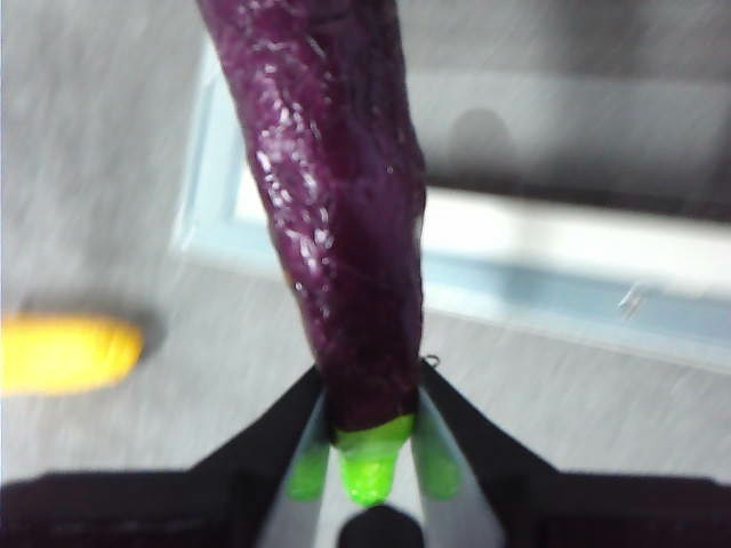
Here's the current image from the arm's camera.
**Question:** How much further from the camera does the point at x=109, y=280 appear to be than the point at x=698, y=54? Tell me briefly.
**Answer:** Estimated 119 mm.

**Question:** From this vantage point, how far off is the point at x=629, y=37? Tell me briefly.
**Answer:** 215 mm from the camera.

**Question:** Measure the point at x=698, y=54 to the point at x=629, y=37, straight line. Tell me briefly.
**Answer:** Somewhere around 27 mm.

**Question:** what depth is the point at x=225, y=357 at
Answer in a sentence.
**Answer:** Its depth is about 294 mm.

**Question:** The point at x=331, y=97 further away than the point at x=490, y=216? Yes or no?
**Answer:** No

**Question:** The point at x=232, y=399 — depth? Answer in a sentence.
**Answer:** I'd estimate 293 mm.

